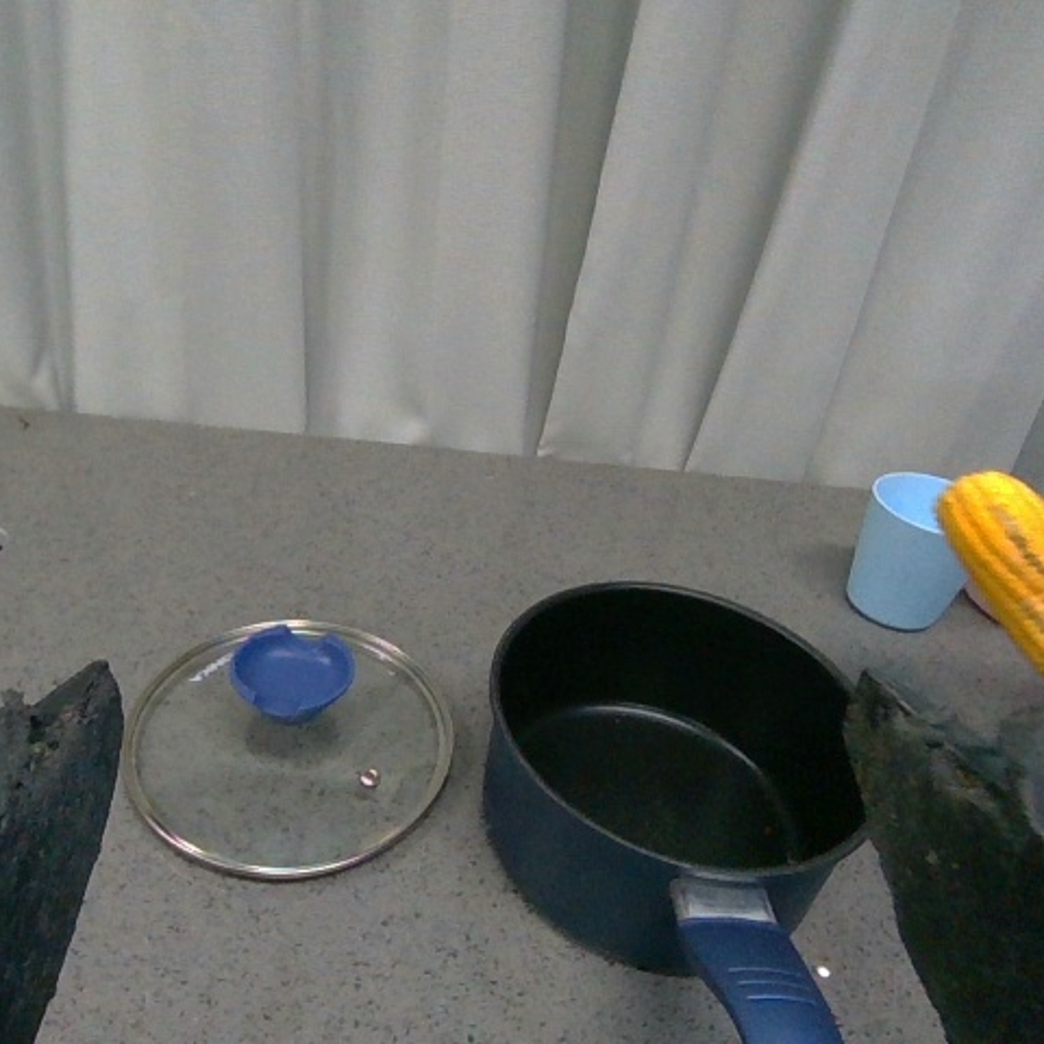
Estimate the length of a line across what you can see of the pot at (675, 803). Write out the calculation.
Real size: about 17.7 cm
Edge pixels: (661, 971), (689, 589)
Size in the image = sqrt((689 - 661)^2 + (971 - 589)^2) = 383 px
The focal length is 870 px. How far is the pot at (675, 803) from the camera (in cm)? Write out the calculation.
Depth = focal length * real size / size in the image = 870 * 17.7 / 383 = 40.2 cm
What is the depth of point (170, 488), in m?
0.660
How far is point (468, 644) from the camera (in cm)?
53.2
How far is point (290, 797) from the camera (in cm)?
42.5
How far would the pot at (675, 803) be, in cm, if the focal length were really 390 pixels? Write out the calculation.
Depth = focal length * real size / size in the image = 390 * 17.7 / 383 = 18.0 cm
